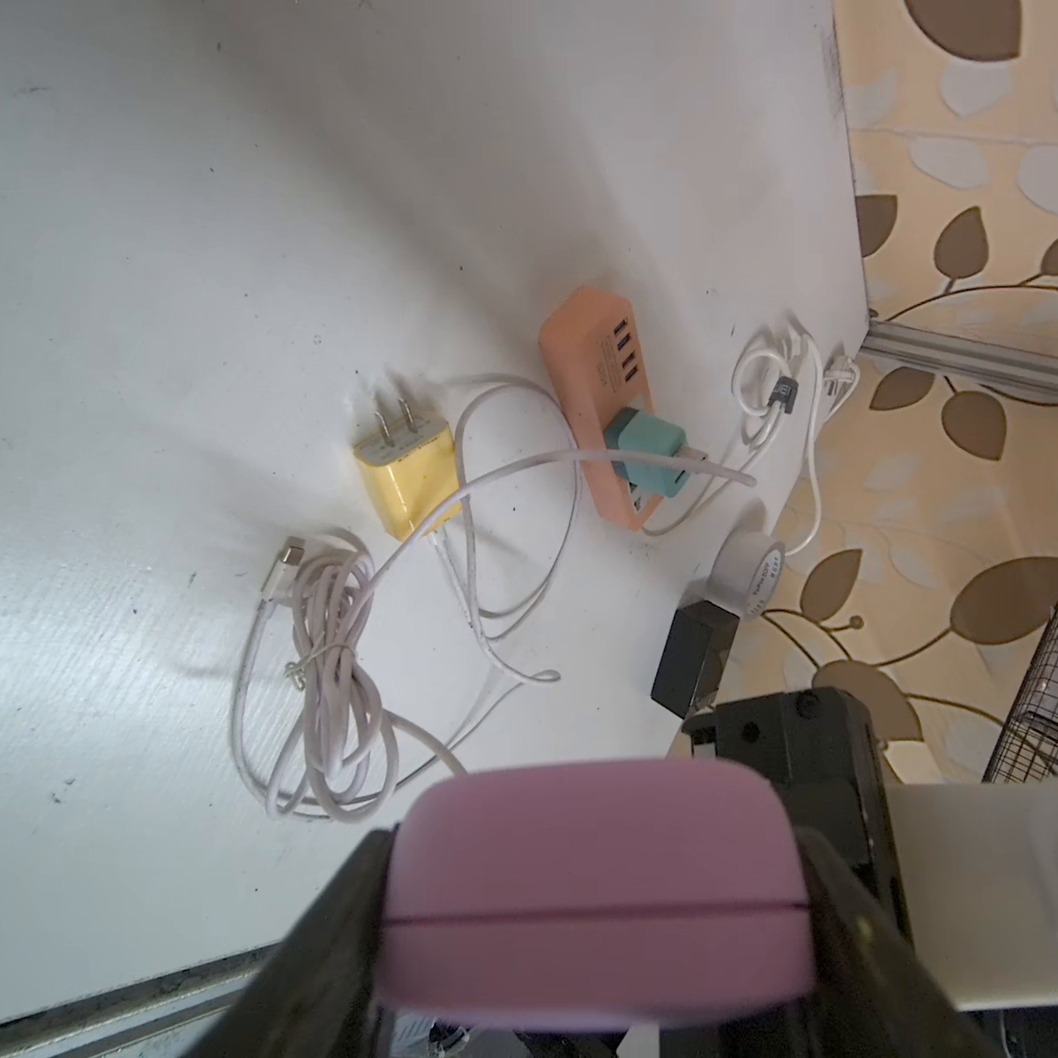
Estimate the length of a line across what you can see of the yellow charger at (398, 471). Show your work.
Actual size ≈ 4.3 cm
Edges: (366, 487), (453, 444)
Size in the image = √((453 - 366)² + (487 - 444)²) = 97 px
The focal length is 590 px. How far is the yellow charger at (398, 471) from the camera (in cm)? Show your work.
Depth = focal length × actual size / size in the image = 590 × 4.3 / 97 = 26.2 cm
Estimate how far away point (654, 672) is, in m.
0.62
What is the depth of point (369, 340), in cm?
25.5
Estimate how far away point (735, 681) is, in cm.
81.7
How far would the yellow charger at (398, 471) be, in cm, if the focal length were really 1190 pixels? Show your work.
Depth = focal length × actual size / size in the image = 1190 × 4.3 / 97 = 52.8 cm
